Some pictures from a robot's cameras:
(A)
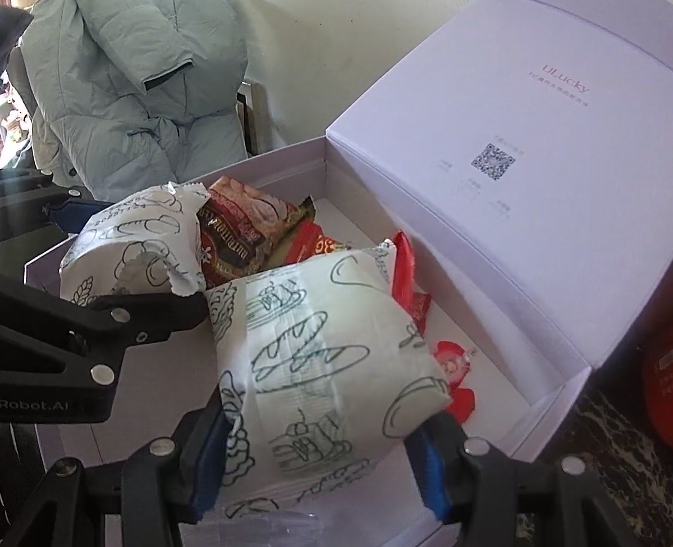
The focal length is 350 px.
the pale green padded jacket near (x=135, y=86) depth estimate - 49.4 centimeters.
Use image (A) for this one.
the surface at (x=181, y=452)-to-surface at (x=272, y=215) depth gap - 11.8 centimeters.
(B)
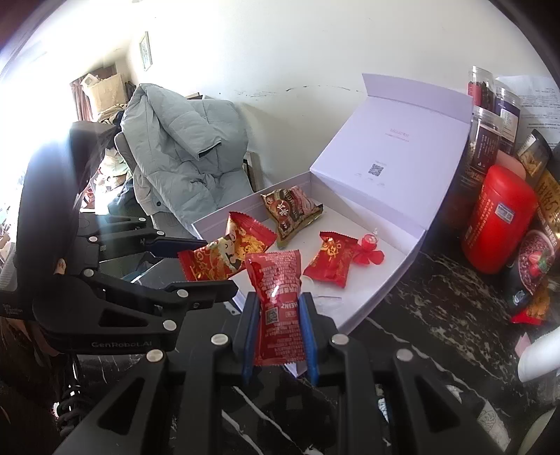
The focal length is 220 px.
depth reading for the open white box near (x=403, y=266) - 21.4 centimeters.
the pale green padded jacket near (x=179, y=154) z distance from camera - 69.2 centimeters.
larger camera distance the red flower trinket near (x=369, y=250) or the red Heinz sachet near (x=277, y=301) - The red flower trinket.
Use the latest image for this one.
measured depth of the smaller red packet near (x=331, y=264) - 25.3 centimeters.
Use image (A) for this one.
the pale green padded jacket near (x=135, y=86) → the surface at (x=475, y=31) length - 58.2 centimeters.
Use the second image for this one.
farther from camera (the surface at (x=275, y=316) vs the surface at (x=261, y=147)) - The surface at (x=261, y=147).
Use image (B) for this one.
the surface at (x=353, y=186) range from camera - 30.7 centimeters.
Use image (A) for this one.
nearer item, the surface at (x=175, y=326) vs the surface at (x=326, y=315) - The surface at (x=326, y=315).
